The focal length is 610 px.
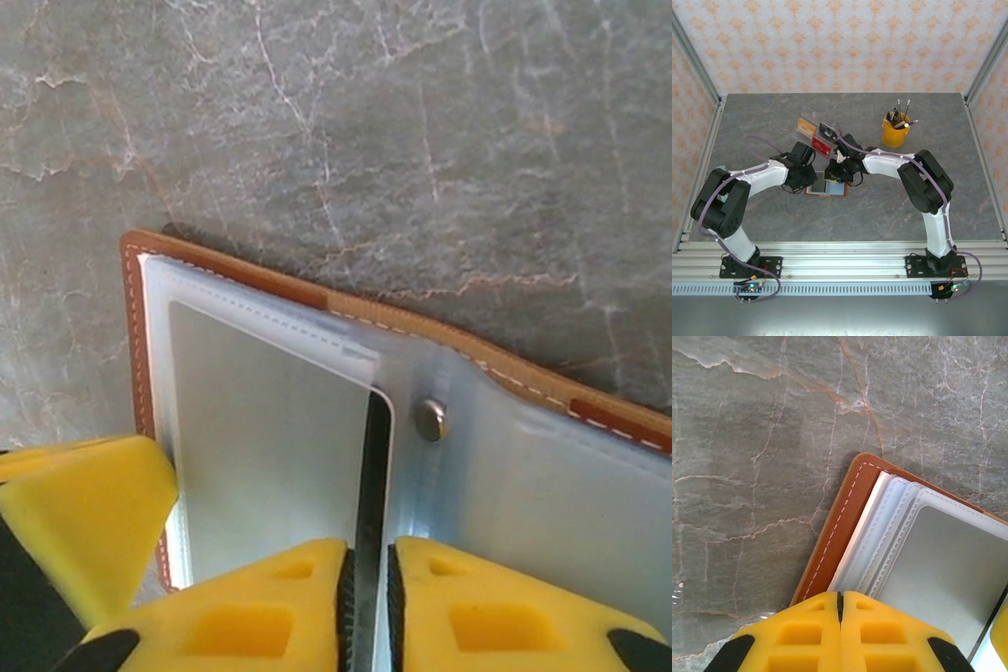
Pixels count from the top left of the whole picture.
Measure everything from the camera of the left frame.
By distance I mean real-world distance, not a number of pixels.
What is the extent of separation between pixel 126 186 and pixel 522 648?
119mm

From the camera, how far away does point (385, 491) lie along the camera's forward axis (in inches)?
3.50

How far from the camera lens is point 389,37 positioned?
82mm

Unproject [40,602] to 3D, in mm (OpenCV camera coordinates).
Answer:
(-50, 45, 105)

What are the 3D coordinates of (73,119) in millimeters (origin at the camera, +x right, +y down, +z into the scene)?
(-61, -50, 143)

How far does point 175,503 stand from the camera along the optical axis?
5.59 inches

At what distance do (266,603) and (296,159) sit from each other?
0.218ft

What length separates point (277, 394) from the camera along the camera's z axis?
0.332 ft

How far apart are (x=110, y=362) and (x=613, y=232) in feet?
0.448

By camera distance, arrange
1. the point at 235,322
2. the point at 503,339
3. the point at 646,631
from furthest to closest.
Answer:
the point at 235,322, the point at 503,339, the point at 646,631

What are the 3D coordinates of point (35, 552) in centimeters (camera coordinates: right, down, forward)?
(-5.1, 3.7, 10.5)

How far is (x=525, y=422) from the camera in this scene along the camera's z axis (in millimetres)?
72

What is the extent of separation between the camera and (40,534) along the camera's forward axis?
106 millimetres

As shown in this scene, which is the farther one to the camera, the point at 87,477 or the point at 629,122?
the point at 87,477

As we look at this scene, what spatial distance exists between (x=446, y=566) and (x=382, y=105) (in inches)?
2.52

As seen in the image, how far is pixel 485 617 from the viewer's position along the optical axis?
6.9cm

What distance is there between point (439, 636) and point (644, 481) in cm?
2.7

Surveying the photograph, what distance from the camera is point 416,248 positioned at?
3.48 inches

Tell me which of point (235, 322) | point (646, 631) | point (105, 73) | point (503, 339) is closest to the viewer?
point (646, 631)

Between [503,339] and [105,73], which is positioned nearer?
[503,339]

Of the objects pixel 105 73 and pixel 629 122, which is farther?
pixel 105 73

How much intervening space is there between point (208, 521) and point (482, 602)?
0.256 ft

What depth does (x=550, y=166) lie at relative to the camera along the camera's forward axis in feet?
0.235
